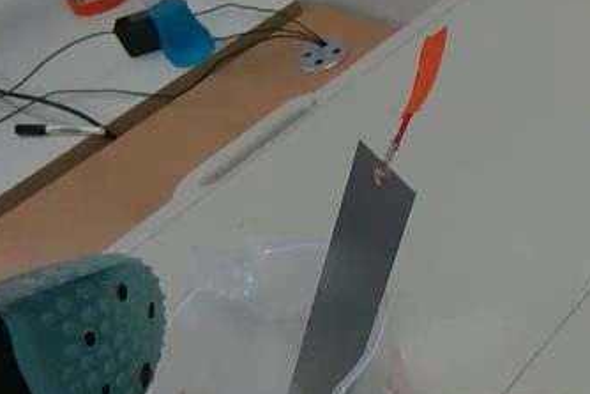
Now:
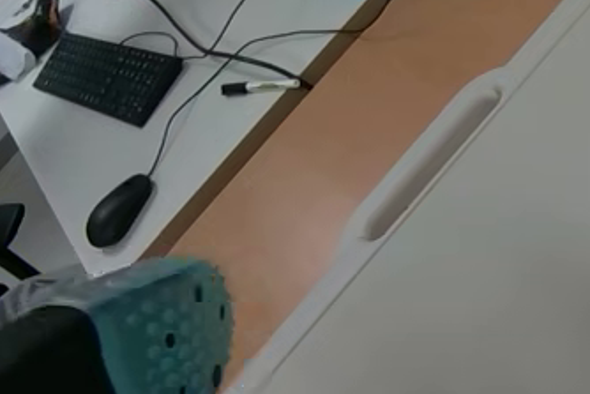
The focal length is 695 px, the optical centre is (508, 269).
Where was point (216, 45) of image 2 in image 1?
[16, 88]
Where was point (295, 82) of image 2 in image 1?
[101, 130]
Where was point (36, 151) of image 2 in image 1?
out of view
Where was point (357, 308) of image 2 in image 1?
[188, 227]
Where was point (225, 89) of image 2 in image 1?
[19, 128]
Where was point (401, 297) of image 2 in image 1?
[226, 220]
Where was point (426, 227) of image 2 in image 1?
[250, 178]
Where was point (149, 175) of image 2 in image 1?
out of view
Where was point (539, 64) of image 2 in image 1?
[345, 88]
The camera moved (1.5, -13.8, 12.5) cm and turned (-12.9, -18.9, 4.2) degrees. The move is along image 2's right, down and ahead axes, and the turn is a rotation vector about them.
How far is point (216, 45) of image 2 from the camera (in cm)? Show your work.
In image 1: (16, 88)
Lens distortion: too large to triangulate
Estimated depth ≈ 95.8 cm
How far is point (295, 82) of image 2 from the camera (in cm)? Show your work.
In image 1: (101, 130)
Lens distortion: small
With the camera's turn undone = (101, 130) rotated by (12.9, 18.9, -4.2) degrees = (339, 7)
Shift in y = 7 - 82 = -75 px
Pixels from centre = 7 - 269 = -262 px
Depth = (focal length * move down - pixels from centre * move ahead) / shift = (695 * (-13.8) - (-262) * 12.5) / (-75) = (-9591 - (-3275)) / (-75) = -6316 / (-75) = 84.2 cm
